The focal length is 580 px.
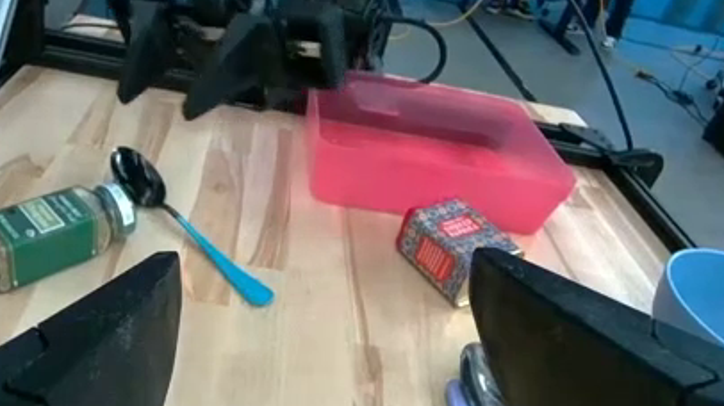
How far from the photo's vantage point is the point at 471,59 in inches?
144.86

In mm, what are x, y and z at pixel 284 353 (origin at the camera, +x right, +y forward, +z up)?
(-54, 395, -102)

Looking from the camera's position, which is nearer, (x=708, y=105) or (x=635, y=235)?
(x=635, y=235)

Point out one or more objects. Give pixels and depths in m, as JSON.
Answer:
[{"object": "blue-handled spoon", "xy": [189, 230], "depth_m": 0.460}, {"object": "jar", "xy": [47, 239], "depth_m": 0.364}]

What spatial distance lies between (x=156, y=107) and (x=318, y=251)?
0.882 ft

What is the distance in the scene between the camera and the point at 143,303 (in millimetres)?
81

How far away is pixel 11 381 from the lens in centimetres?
5.7

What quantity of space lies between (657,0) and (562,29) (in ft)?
3.538

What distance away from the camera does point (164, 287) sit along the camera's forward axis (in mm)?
89

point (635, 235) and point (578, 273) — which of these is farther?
point (635, 235)

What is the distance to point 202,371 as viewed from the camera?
0.363 meters

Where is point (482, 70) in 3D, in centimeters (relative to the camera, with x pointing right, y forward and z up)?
(70.5, 356.4, 79.6)

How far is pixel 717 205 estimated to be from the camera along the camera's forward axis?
2842 millimetres

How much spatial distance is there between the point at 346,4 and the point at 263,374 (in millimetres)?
404

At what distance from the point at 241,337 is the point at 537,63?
3.775 metres

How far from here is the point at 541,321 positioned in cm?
9.4

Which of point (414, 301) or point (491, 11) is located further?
point (491, 11)

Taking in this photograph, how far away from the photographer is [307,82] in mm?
397
